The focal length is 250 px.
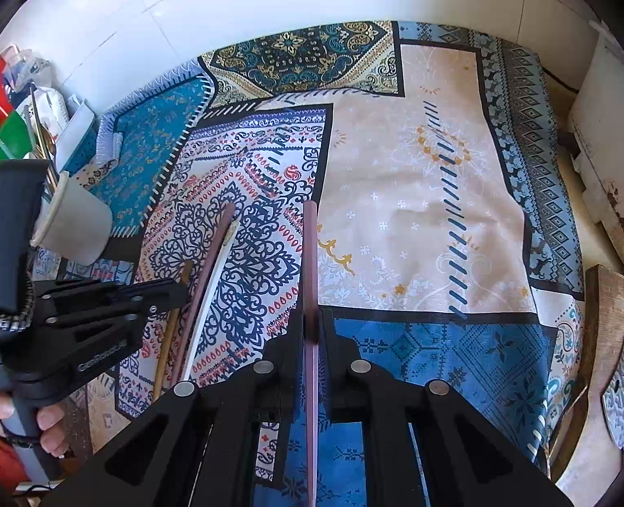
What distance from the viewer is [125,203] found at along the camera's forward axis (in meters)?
0.240

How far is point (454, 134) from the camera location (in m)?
0.187

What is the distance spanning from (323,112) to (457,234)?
0.166 m

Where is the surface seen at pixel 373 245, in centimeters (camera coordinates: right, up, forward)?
(4.1, 0.5, 16.4)

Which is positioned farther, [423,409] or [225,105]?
[225,105]

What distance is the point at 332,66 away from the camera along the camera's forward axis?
0.234m

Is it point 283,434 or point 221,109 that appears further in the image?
point 221,109

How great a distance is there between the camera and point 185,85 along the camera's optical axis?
0.273 meters

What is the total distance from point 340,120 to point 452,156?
0.107 meters

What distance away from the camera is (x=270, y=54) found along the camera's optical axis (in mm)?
229

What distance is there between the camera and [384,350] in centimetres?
14.1

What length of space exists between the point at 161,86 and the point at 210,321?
1.133 ft

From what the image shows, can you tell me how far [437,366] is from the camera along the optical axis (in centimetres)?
13.1

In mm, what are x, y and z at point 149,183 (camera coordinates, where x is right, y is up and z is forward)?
(-187, 82, 240)

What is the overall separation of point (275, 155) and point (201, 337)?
0.163 meters

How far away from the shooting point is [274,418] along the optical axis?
6.4 cm
